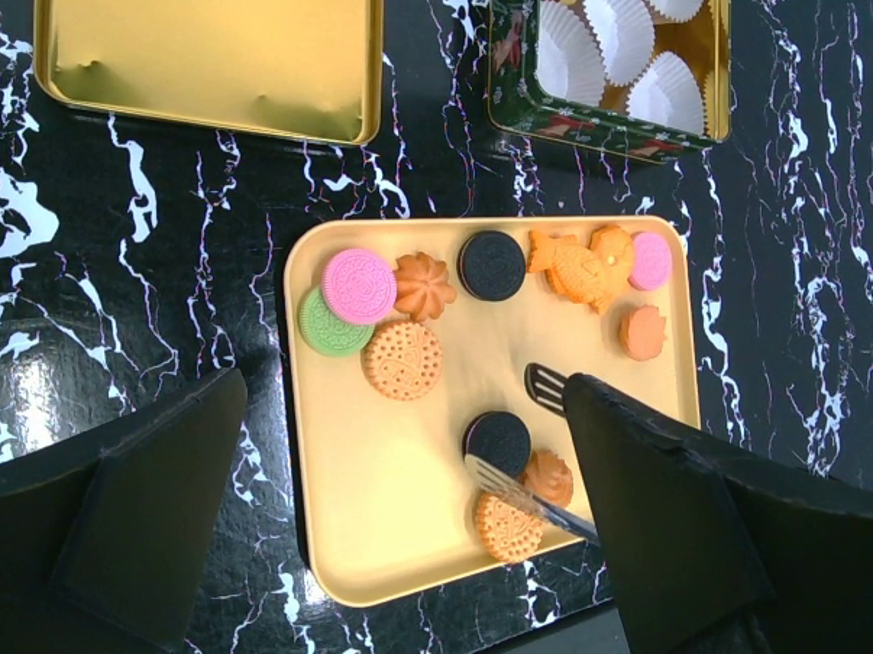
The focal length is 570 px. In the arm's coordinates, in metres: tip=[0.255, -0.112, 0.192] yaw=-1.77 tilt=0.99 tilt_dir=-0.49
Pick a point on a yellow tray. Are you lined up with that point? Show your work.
Yellow tray: at (388, 488)
Where the gripper would land, going straight down: (274, 364)
Error right in the image ≈ 0.070 m
Error up in the image ≈ -0.074 m
Image right, in the arm's axes = (cos(yaw), sin(yaw)) = (cos(-1.77), sin(-1.77)) = (-0.198, -0.980)
Image up, in the arm's axes = (-sin(yaw), cos(yaw)) = (0.980, -0.198)
Move = error right × image right + error up × image up = 0.070 × (-0.198, -0.980) + (-0.074) × (0.980, -0.198) = (-0.086, -0.054) m
Target = tip + move = (0.255, -0.112) + (-0.086, -0.054) = (0.169, -0.166) m
Length of the move = √((-0.086)² + (-0.054)²) = 0.102 m
Lined up (within 0.02 m)? 0.102 ≥ 0.02, so no
